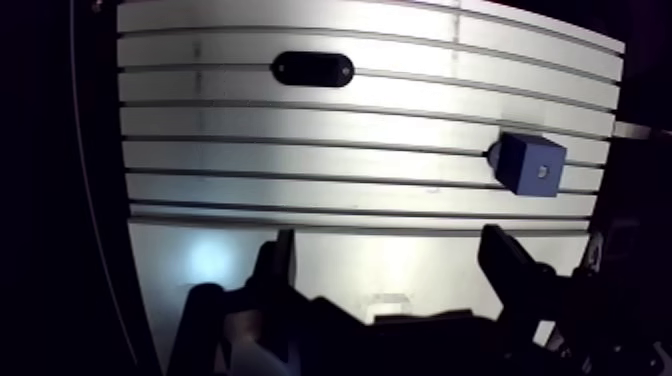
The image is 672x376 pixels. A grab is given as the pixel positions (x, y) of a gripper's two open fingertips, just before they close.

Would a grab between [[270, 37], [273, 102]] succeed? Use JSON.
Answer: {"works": false, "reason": "slips"}

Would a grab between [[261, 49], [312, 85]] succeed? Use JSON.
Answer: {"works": false, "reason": "finger_hits_object"}

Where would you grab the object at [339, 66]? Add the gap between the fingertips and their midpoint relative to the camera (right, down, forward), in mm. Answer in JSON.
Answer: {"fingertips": [[310, 92], [313, 42]], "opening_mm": 67, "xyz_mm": [-12, -160, 478]}

